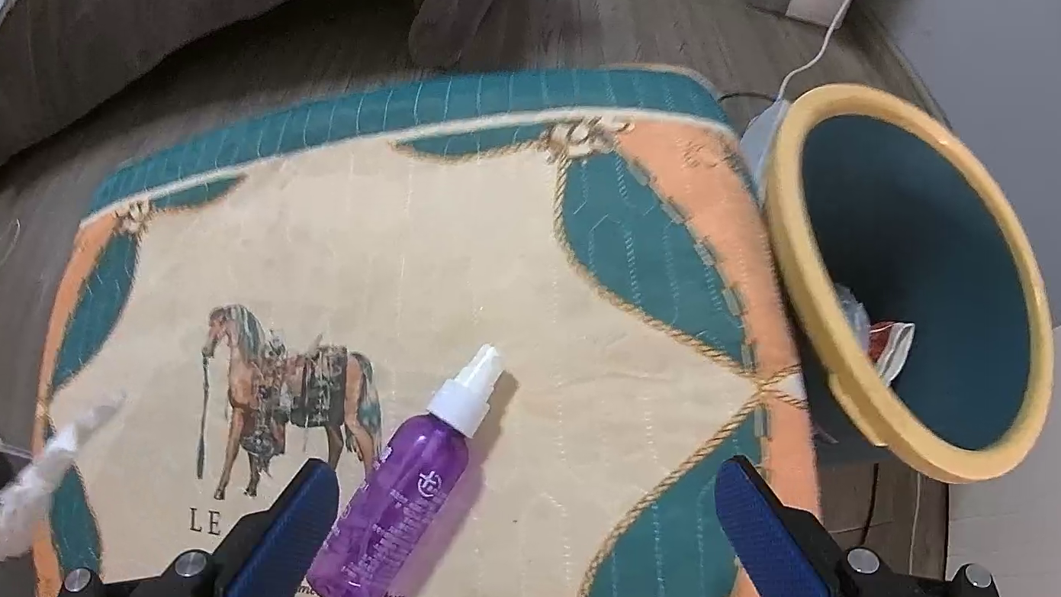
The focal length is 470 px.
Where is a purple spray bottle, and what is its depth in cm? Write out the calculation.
Position in the image: (411, 508)
Edges: (379, 456), (447, 498)
Size in pixels = √((447 - 379)² + (498 - 456)²) = 80 px
Real size ≈ 3.1 cm
Distance from the camera = focal length · real size / size in pixels = 470 · 3.1 / 80 = 18.2 cm
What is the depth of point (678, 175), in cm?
23.4
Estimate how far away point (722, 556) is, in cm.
16.7
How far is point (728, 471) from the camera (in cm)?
10.2
